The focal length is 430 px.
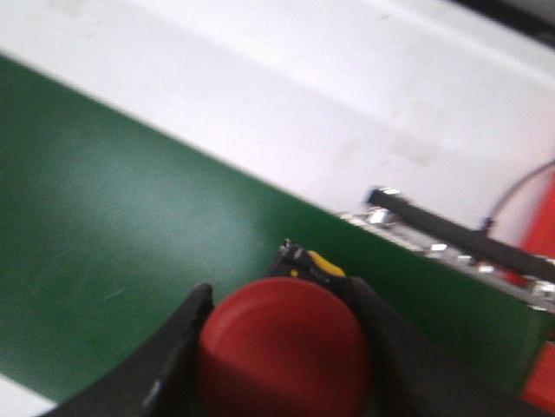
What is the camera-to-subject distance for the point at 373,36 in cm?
29.6

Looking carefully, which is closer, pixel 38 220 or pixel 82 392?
pixel 82 392

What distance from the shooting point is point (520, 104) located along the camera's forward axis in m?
0.289

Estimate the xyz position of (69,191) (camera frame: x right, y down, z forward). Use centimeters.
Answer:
(-10.9, -0.4, 22.9)

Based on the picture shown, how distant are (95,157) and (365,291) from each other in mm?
177

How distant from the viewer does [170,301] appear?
0.734ft

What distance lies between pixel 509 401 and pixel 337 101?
0.826 ft

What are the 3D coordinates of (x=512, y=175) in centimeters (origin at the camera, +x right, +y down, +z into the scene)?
(15.7, -1.6, 28.5)

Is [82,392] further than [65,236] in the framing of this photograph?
No

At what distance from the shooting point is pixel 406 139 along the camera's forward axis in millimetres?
290

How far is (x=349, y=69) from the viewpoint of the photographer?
295 millimetres

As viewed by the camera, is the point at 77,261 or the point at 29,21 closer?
the point at 77,261

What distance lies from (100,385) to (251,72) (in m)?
0.256

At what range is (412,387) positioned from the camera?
0.219 feet

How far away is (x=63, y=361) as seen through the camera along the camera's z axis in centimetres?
22.5

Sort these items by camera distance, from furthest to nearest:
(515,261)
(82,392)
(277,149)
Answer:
1. (277,149)
2. (515,261)
3. (82,392)

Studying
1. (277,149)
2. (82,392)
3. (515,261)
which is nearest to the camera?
(82,392)

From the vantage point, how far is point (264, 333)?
3.29 inches

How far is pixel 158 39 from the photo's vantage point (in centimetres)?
29.9

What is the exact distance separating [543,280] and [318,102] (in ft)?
0.553

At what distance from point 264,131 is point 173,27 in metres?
0.097

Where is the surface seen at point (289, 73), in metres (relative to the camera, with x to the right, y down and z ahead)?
(0.010, -0.087, 0.297)

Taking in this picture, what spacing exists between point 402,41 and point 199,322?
0.868 ft
